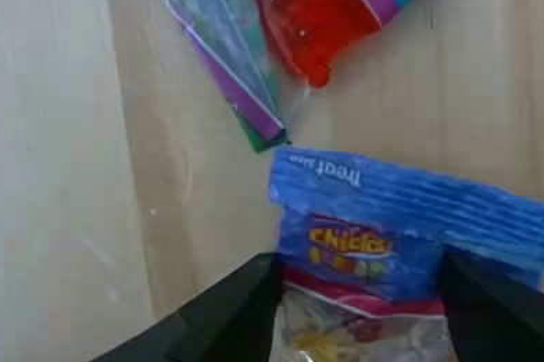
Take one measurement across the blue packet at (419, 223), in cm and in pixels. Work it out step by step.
True size ≈ 3.0 cm
Opposite edges: (402, 300), (431, 172)
Size in pixels = √((431 − 402)² + (300 − 172)²) = 131 px
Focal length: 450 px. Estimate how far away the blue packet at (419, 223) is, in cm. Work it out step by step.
Distance from the camera = focal length × true size / size in pixels = 450 × 3.0 / 131 = 10.3 cm
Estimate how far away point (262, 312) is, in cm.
8.9
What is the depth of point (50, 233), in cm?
10.0
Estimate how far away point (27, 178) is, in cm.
9.8
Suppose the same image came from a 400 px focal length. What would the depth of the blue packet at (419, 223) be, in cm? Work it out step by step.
Distance from the camera = focal length × true size / size in pixels = 400 × 3.0 / 131 = 9.2 cm
